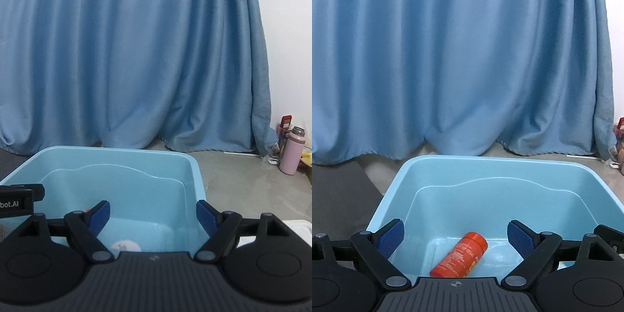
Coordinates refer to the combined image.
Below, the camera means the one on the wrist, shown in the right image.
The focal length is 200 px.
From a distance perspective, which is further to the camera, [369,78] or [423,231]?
[369,78]

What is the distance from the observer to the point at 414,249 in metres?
0.283

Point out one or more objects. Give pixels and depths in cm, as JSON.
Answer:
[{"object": "orange bottle", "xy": [458, 255], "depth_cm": 28.6}, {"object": "tub", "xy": [395, 182], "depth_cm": 25.6}]

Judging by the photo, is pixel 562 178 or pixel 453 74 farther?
pixel 453 74

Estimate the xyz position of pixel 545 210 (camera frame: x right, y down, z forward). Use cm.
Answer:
(14.2, 9.6, 33.9)

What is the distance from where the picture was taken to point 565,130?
0.748 meters

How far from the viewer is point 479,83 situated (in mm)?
649

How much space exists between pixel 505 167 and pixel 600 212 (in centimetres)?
17.1

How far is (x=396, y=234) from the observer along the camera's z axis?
0.116 metres

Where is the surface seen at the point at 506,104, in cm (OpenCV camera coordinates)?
(12.3, -16.7, 62.8)

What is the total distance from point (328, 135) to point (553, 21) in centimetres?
89.0

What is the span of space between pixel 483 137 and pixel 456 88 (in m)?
0.195

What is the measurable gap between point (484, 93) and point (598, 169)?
513mm

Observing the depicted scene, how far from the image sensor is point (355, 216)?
0.678m

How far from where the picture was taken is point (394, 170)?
2.926 ft

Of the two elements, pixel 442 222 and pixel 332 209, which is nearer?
pixel 442 222

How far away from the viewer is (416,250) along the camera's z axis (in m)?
0.293

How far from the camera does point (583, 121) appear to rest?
0.704 metres
